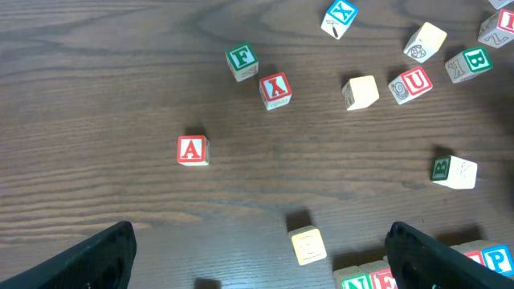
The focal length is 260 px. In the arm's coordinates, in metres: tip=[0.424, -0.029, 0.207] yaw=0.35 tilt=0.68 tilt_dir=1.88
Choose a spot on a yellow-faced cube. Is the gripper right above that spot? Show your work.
Yellow-faced cube: pixel (307, 246)
Spot straight below the gripper: (252, 214)
Error right in the picture ≈ 0.059 m
Error up in the picture ≈ -0.031 m
Picture right, in the arm's axes = (cos(yaw), sin(yaw)) = (cos(0.35), sin(0.35)) = (0.939, 0.343)
Picture up, in the arm's axes = (-sin(yaw), cos(yaw)) = (-0.343, 0.939)
Move = error right × picture right + error up × picture up = 0.059 × (0.939, 0.343) + (-0.031) × (-0.343, 0.939) = (0.066, -0.009) m
Target = tip + move = (0.424, -0.029) + (0.066, -0.009) = (0.490, -0.038) m
Length of the move = √(0.066² + (-0.009)²) = 0.067 m
Lined up (within 0.02 m)? 0.067 ≥ 0.02, so no
